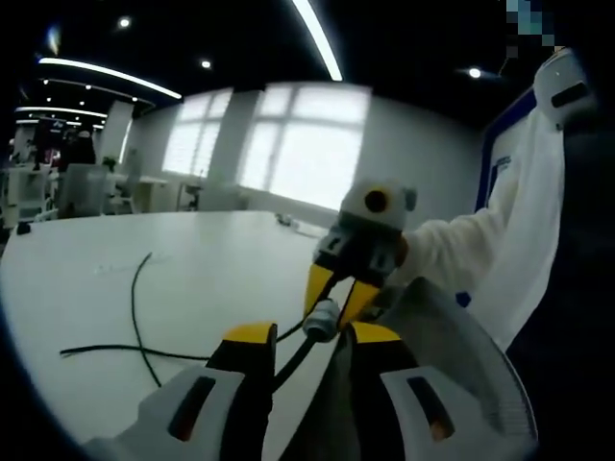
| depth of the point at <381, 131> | 216 centimetres |
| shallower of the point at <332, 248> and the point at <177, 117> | the point at <332, 248> |
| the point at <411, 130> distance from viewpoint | 205 centimetres |
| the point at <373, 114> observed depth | 216 centimetres |
